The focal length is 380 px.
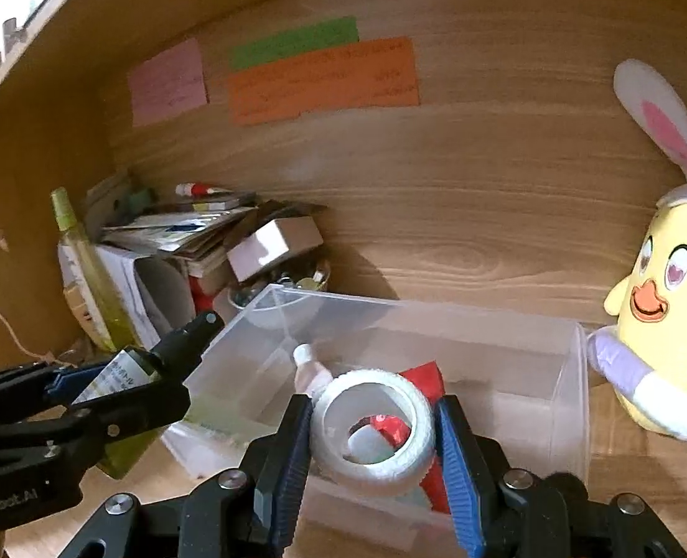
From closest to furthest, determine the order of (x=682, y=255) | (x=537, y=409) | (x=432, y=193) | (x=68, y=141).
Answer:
(x=682, y=255), (x=537, y=409), (x=432, y=193), (x=68, y=141)

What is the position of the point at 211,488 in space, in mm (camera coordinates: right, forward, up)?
(-30, 71, -45)

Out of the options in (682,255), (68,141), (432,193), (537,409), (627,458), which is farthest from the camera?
(68,141)

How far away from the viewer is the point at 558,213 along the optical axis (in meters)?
0.299

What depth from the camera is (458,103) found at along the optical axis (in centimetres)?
29.4

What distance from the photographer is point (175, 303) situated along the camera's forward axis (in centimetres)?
37.3

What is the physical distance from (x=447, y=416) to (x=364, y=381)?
0.028 metres

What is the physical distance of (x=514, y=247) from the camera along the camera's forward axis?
13.13 inches

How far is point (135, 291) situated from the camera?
0.335 metres

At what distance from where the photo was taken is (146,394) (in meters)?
0.135

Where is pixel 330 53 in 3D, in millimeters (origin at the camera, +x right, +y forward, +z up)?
(-15, 316, 212)

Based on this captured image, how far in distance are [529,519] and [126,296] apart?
41.3cm

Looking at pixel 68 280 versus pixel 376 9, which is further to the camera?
pixel 68 280

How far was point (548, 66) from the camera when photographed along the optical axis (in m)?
0.243

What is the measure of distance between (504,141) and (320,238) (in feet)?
0.707

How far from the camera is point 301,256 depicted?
41.3cm

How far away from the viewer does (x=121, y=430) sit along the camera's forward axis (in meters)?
0.120

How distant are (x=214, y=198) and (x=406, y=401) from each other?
379mm

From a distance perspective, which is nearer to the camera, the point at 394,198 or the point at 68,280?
the point at 394,198

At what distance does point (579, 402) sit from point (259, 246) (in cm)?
30.1

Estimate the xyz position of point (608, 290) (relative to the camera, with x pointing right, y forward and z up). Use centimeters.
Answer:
(25.1, 30.4, -0.6)

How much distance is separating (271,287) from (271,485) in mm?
270

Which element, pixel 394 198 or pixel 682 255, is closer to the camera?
pixel 682 255
